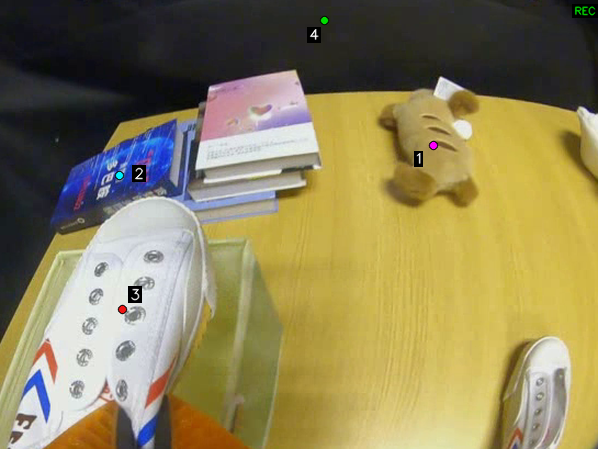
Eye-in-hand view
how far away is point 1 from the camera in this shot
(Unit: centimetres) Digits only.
44.4
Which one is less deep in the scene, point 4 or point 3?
point 3
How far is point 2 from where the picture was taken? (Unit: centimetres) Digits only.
50.5
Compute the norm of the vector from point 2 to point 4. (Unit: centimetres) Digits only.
49.4
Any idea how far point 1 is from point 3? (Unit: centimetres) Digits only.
43.4
